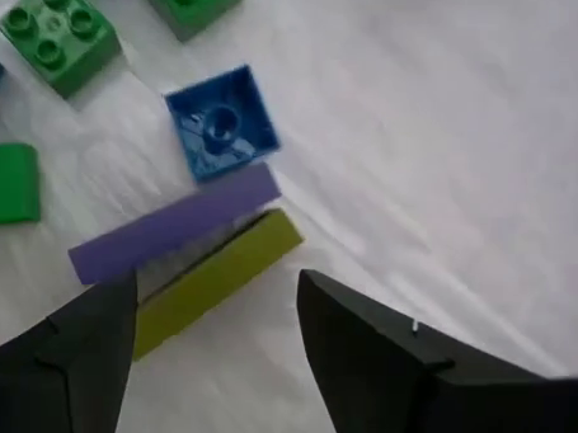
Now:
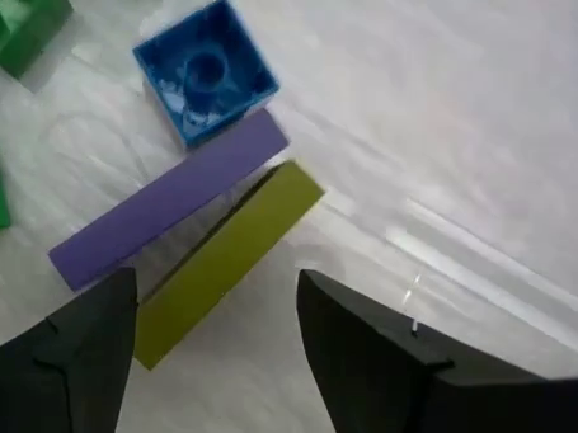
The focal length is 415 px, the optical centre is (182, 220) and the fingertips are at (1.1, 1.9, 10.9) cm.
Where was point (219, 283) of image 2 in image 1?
[207, 298]
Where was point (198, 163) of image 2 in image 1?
[205, 197]
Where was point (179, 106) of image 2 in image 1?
[196, 146]
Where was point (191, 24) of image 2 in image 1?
[217, 84]
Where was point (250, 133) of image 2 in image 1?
[250, 181]
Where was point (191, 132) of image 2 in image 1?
[202, 170]
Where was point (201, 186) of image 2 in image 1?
[204, 216]
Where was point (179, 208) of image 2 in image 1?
[183, 231]
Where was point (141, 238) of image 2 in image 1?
[148, 250]
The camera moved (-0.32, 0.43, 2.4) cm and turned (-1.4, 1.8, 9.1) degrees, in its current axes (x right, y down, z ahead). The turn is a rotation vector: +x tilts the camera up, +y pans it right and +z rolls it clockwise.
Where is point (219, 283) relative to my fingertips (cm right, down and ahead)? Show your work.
Match in image 1: (207, 298)
Lens distortion: small
With the camera's turn undone = (207, 298) rotated by (1.4, -1.8, -9.1) degrees = (205, 284)
Parallax in x = 205 - 219 = -14 px
Pixels from centre = 205 - 182 = 23 px
Depth = (focal length * move right - pixels from centre * move ahead) / parallax = (415 * (-0.32) - 23 * 2.4) / (-14) = (-132.8 - 55.2) / (-14) = -188 / (-14) = 13.4 cm
Right of the camera = (x - centre x) * depth / focal length = (219 - 182) * 13.4 / 415 = 1.2 cm
Down from the camera = (y - centre y) * depth / focal length = (283 - 220) * 13.4 / 415 = 2.0 cm
From the fingertips = (right, down, depth) - fingertips = (1.2, 2.0, 13.4) - (1.1, 1.9, 10.9) = (0.1, 0.1, 2.5) cm
If I closed now, would that point be between the fingertips? no
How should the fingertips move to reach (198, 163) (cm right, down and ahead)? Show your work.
Match in image 1: (205, 197)
Lens distortion: small
With the camera's turn undone = (205, 197) rotated by (1.4, -1.8, -9.1) degrees = (187, 185)
Parallax in y = 185 - 163 = 22 px
Pixels from centre = 185 - 220 = -35 px
Depth = (focal length * move down - pixels from centre * move ahead) / parallax = (415 * 0.43 - (-35) * 2.4) / 22 = (178.45 - (-84)) / 22 = 262.45 / 22 = 11.9 cm
Right of the camera = (x - centre x) * depth / focal length = (198 - 182) * 11.9 / 415 = 0.5 cm
Down from the camera = (y - centre y) * depth / focal length = (163 - 220) * 11.9 / 415 = -1.6 cm
From the fingertips = (right, down, depth) - fingertips = (0.5, -1.6, 11.9) - (1.1, 1.9, 10.9) = (-0.6, -3.5, 1.0) cm
If I closed now, would that point be between the fingertips? no
